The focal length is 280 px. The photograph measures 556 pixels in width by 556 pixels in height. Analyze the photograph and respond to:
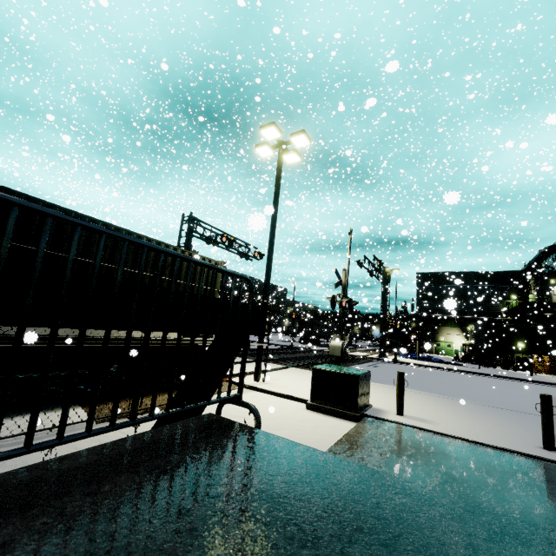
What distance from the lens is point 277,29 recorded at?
404cm

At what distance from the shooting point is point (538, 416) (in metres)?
9.26

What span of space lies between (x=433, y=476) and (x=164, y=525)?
5259mm

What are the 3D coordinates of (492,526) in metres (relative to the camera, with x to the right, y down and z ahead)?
(0.80, 0.93, 1.04)

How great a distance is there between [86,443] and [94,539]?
200 inches

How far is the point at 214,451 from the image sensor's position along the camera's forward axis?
1410 millimetres

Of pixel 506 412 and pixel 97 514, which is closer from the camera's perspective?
pixel 97 514

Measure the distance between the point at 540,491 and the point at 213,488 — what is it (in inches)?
239

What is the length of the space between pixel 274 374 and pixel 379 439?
260 inches

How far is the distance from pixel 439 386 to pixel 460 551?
17363mm

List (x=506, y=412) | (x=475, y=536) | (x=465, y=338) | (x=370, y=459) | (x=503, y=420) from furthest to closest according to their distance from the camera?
(x=465, y=338), (x=506, y=412), (x=503, y=420), (x=370, y=459), (x=475, y=536)

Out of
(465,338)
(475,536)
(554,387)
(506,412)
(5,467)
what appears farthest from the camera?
(465,338)

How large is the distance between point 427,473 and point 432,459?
2.29ft

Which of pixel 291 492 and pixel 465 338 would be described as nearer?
pixel 291 492

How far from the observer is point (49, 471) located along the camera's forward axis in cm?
110

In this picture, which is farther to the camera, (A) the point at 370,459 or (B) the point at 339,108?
(B) the point at 339,108

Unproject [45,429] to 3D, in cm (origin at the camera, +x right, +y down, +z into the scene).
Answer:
(-395, 258, 473)

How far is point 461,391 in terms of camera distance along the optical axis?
14336 millimetres

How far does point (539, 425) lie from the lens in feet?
26.8

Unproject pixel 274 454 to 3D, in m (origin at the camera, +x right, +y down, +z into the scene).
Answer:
(-0.02, 0.91, 1.44)

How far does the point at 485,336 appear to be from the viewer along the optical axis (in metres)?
33.8

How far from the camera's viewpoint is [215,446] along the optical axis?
1.46m

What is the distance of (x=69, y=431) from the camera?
16.5 ft
